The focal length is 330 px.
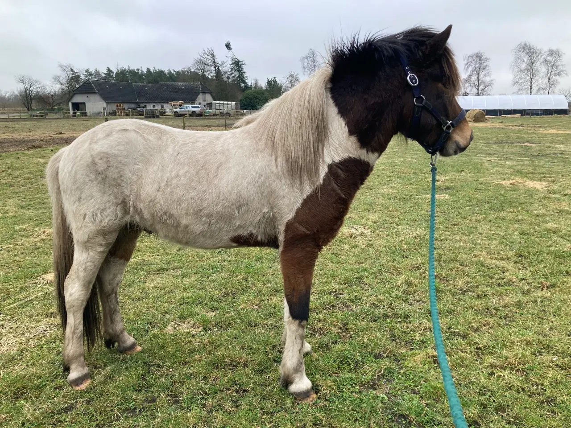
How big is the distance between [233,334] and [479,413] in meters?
1.96

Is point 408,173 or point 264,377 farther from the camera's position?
point 408,173

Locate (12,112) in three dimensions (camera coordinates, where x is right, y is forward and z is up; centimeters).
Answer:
(-3428, 4162, 1273)

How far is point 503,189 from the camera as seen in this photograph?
308 inches

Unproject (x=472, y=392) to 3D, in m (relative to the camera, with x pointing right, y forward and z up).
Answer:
(1.31, 2.32, -1.25)

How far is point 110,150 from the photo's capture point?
7.83ft

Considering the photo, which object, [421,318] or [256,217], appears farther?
[421,318]

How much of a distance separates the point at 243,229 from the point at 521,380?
2277 mm

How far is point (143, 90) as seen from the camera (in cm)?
5309

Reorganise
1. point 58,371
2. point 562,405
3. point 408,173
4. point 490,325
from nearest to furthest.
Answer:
1. point 562,405
2. point 58,371
3. point 490,325
4. point 408,173

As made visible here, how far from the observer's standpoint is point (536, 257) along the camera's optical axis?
4344 mm

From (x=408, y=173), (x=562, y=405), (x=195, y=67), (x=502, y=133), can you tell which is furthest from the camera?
(x=195, y=67)

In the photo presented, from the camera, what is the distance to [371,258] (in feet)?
14.9

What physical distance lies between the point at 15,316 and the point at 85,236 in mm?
1671

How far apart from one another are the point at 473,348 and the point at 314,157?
210 cm

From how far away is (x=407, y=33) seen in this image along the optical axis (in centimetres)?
229

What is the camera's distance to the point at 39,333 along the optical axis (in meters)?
3.01

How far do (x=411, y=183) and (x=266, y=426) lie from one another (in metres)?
7.80

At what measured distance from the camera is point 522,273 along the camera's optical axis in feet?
13.1

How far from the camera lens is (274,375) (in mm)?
2568

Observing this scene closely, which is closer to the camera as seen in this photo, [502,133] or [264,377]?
[264,377]

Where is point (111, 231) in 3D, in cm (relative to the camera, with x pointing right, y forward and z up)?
(-128, 243, -13)

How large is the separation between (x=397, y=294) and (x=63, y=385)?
3129 mm
